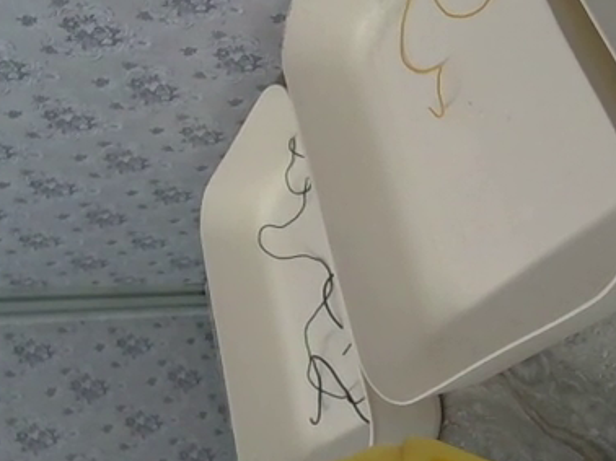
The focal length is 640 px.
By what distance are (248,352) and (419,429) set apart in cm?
27.4

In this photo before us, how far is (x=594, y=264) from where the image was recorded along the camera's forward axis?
361mm

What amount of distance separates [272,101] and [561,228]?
1.060ft

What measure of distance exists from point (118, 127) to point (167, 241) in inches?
9.84

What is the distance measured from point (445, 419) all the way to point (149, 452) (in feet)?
1.757

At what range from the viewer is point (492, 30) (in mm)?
443

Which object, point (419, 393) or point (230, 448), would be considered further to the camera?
point (230, 448)

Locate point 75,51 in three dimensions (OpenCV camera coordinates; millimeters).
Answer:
(-196, -154, 574)

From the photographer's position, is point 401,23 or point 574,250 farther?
point 401,23

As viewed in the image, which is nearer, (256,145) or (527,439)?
(527,439)

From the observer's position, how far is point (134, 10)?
1.799 ft

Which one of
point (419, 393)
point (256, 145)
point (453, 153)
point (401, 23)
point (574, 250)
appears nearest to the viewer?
point (574, 250)

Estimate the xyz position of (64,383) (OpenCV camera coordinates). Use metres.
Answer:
(-0.321, 0.205, 0.896)

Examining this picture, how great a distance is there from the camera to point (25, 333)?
91.1cm

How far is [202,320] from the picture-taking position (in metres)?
1.027

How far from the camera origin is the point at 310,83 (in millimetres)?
571

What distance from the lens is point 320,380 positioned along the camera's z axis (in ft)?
2.160

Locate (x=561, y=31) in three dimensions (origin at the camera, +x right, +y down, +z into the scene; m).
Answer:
(0.124, -0.097, 0.297)

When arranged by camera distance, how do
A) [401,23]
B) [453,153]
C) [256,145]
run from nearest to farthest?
[453,153]
[401,23]
[256,145]

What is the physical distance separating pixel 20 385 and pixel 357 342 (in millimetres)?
591

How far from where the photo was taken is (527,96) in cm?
41.3

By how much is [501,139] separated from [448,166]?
0.189ft

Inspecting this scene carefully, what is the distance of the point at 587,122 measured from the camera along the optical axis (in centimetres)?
36.9
